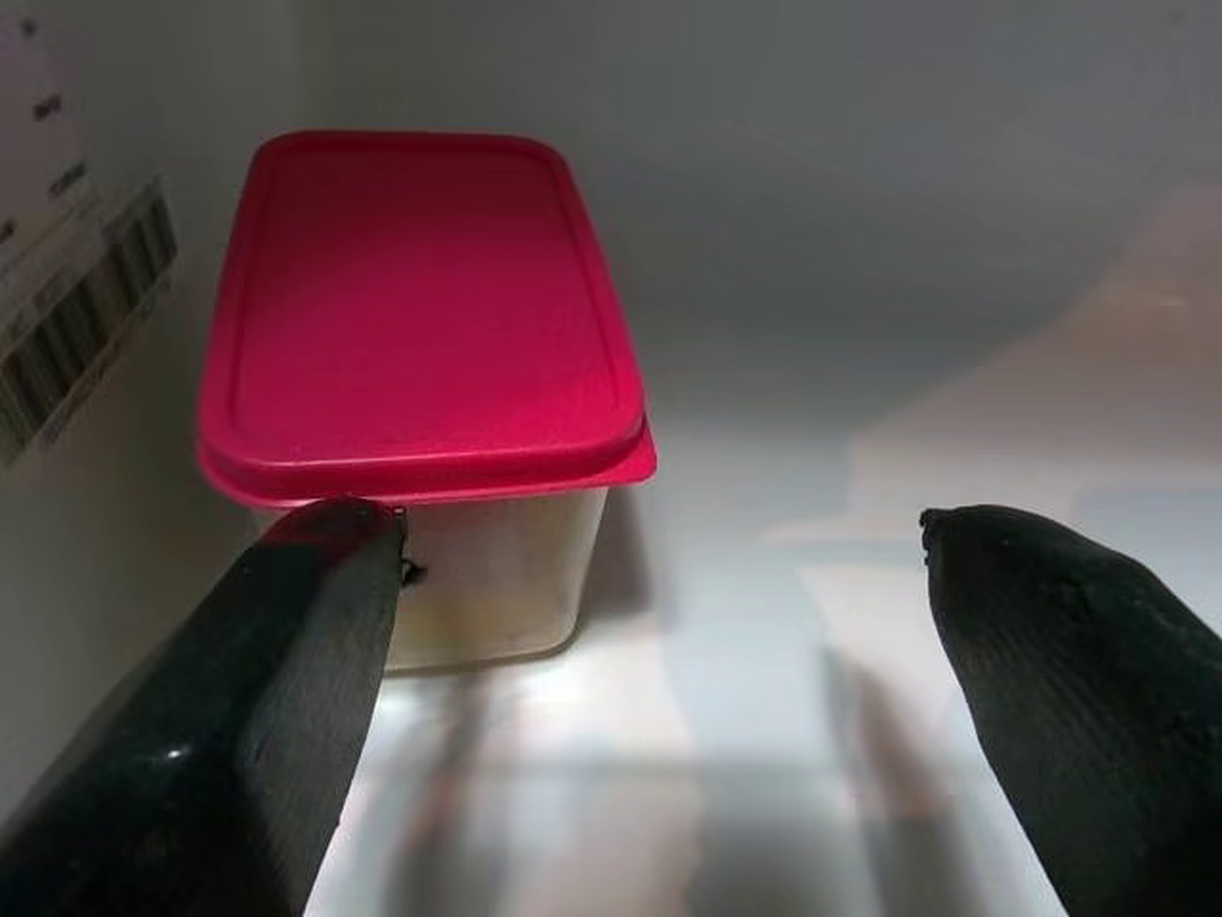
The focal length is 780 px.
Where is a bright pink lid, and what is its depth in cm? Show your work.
Position in the image: (422, 342)
Edge pixels: (214, 321), (619, 309)
Apparent size = √((619 − 214)² + (321 − 309)²) = 405 px
Physical size ≈ 5.9 cm
Depth = focal length × physical size / apparent size = 780 × 5.9 / 405 = 11.4 cm
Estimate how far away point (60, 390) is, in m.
0.116
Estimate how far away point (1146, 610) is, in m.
0.068
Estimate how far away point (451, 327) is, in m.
0.115
